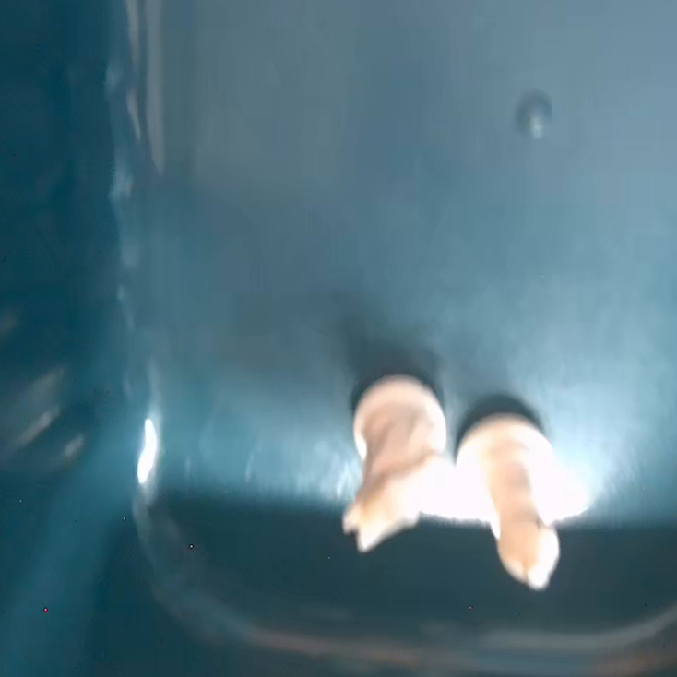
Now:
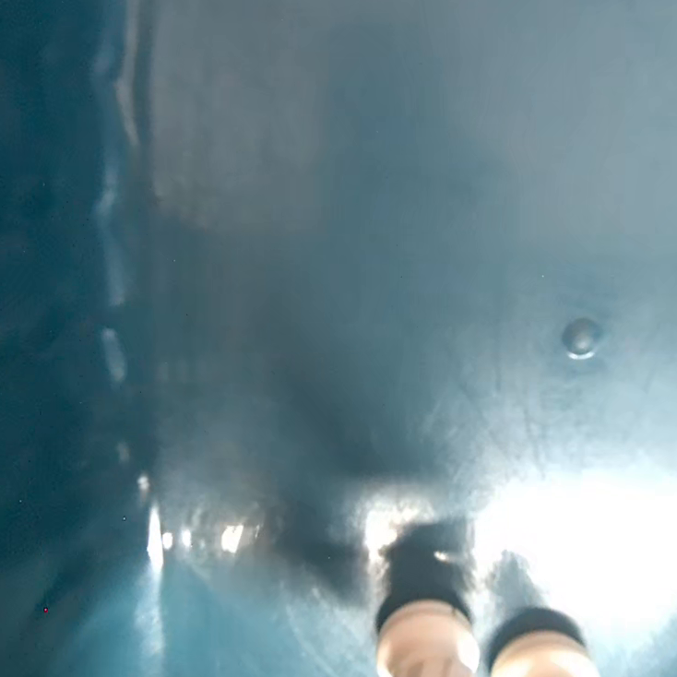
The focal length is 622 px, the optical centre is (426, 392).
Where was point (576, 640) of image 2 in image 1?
[536, 423]
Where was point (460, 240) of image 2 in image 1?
[418, 20]
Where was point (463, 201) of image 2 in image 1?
out of view
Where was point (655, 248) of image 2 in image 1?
[596, 29]
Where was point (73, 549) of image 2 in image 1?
[79, 306]
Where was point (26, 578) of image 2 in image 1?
[37, 308]
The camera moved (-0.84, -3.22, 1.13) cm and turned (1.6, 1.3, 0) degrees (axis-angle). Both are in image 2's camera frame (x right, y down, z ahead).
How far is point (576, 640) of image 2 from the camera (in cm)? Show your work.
Match in image 1: (536, 423)
Lens distortion: small, but non-square pixels can throw off triangulation
Depth by eye ≈ 11.6 cm
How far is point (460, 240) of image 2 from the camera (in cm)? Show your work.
Match in image 1: (418, 20)
Lens distortion: small, but non-square pixels can throw off triangulation
Depth by eye ≈ 8.9 cm
